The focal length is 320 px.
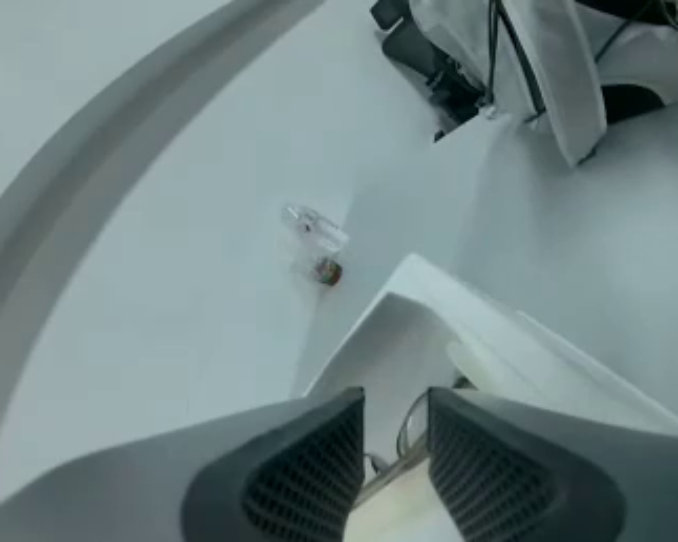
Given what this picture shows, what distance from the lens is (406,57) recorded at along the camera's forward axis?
1406 millimetres

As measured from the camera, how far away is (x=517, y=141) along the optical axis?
535mm

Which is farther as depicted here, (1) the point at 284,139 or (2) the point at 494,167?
(1) the point at 284,139

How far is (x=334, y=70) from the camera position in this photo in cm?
123.0

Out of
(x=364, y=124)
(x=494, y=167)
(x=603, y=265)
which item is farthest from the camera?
(x=364, y=124)

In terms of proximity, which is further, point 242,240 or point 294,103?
point 294,103

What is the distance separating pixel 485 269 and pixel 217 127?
856 millimetres

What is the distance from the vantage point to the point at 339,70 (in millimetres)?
1243

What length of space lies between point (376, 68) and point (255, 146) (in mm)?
899

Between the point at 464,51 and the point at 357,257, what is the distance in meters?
0.604

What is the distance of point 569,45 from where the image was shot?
0.747 ft

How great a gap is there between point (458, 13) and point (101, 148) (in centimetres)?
85.2

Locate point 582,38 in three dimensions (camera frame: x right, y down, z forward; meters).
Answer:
(0.250, -0.243, 0.217)

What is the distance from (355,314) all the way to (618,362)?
56.0 cm

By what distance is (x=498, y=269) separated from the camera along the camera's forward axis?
0.460 meters

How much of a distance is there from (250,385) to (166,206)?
490 millimetres

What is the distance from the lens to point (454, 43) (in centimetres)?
35.4

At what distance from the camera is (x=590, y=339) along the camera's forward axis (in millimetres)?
298

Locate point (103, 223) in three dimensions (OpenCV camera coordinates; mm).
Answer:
(-556, -96, 674)

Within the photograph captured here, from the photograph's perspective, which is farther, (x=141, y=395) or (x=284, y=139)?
(x=284, y=139)

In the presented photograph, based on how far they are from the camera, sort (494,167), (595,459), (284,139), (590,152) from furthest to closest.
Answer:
(284,139)
(494,167)
(590,152)
(595,459)

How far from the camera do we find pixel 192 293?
759mm

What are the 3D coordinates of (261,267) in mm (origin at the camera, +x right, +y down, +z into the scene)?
(-213, -7, 874)
